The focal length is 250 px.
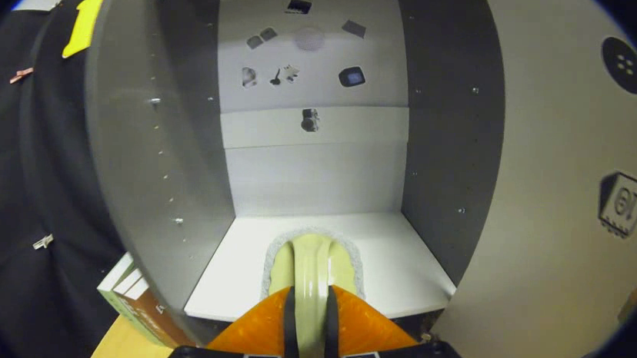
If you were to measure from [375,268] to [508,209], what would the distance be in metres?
0.216

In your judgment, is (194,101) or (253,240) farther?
(253,240)

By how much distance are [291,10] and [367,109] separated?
265 mm

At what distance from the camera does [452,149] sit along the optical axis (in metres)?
0.301

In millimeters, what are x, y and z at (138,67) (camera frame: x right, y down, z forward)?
(-183, -134, 186)

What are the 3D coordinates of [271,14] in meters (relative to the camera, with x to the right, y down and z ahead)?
(-0.083, -0.351, 0.368)

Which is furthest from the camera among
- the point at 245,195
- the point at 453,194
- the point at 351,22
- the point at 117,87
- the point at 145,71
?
the point at 245,195

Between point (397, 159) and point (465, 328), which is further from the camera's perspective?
point (397, 159)

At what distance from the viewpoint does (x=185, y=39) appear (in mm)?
269

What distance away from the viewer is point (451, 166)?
308 millimetres

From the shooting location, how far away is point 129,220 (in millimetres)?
188

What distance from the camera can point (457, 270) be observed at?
0.282 meters

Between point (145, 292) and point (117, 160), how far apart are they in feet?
1.057

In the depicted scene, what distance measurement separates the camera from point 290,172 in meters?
0.478

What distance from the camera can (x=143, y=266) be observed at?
197mm

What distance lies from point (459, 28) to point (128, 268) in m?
0.720

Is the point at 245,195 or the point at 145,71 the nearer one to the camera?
the point at 145,71

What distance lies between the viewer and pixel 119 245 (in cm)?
66.5

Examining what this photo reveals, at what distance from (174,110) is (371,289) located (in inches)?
14.48

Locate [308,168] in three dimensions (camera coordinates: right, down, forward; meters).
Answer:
(-0.018, -0.023, 0.476)

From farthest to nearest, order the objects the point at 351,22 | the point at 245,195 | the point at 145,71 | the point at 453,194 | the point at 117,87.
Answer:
the point at 245,195, the point at 351,22, the point at 453,194, the point at 145,71, the point at 117,87

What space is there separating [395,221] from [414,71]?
32.4cm

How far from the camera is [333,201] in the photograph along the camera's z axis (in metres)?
0.504
